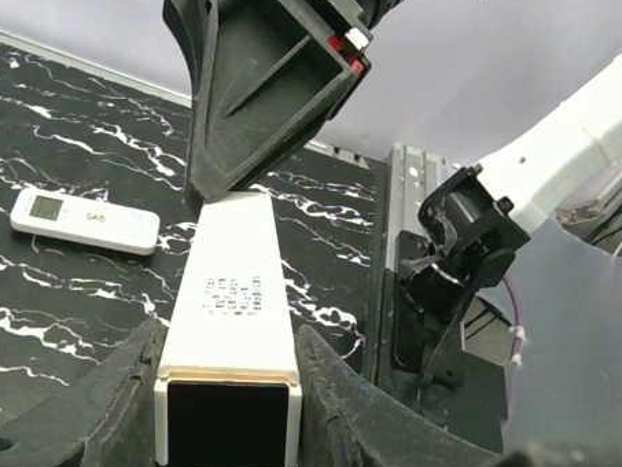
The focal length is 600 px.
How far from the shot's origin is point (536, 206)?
1.711ft

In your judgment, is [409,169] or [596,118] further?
[409,169]

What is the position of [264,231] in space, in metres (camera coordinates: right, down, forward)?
(-0.016, -0.001, 0.195)

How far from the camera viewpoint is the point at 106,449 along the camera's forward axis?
0.07 meters

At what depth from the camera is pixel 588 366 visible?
65.4cm

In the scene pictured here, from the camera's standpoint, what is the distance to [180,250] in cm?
56.9

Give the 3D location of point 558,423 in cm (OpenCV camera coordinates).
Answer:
(23.0, 17.9, 57.8)

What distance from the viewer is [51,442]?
0.229ft

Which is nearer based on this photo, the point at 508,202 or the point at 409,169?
the point at 508,202

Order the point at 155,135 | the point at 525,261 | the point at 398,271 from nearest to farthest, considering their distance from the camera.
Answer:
1. the point at 398,271
2. the point at 155,135
3. the point at 525,261

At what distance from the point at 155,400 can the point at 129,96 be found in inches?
26.88

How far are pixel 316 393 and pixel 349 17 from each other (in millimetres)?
194

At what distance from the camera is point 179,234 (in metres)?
0.59

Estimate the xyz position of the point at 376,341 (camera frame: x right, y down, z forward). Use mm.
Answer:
(61, 103, 572)

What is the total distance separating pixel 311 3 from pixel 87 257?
0.35 m

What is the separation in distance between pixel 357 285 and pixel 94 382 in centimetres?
53.1

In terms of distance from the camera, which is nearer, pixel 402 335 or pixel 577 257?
pixel 402 335

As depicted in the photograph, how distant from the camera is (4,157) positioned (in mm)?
578

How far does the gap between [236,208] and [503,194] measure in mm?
357

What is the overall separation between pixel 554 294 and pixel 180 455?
2.261 ft

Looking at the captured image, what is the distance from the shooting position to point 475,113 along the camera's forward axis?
2.653 ft

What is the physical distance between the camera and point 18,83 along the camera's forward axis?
67.6 cm

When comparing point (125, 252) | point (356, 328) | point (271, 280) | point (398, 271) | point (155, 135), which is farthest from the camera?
point (155, 135)
